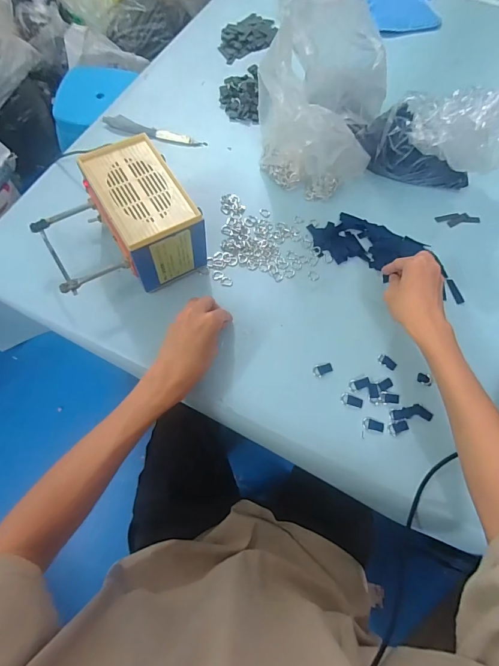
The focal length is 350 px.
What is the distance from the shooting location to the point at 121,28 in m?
1.546

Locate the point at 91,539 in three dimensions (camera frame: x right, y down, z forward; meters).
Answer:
(-0.474, 0.617, 1.060)

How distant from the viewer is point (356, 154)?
25.11 inches

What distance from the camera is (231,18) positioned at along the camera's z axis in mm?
844

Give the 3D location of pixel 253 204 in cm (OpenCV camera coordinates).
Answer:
(0.7, -23.5, 65.0)

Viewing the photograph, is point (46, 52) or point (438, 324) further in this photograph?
point (46, 52)

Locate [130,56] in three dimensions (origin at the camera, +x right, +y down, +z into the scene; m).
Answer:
(-0.496, -1.151, 1.473)

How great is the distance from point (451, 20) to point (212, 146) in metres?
0.779

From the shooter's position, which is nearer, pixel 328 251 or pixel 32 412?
pixel 328 251

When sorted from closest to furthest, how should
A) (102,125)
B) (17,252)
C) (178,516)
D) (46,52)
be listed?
(17,252)
(178,516)
(102,125)
(46,52)

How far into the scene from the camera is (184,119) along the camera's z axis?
28.51 inches

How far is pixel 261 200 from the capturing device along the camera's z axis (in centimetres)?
65.5

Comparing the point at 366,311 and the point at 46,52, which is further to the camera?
the point at 46,52

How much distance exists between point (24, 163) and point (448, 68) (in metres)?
1.579

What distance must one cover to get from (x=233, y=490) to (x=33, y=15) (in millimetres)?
2002

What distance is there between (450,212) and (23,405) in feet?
4.623

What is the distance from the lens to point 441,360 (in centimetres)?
42.5

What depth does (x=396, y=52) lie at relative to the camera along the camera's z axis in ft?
2.887

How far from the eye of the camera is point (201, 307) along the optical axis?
47.3cm

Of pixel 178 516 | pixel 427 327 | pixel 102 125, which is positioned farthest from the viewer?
pixel 102 125

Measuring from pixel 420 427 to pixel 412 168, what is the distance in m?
0.457

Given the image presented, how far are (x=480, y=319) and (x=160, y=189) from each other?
545 mm

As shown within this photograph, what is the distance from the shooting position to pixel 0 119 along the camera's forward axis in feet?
4.440
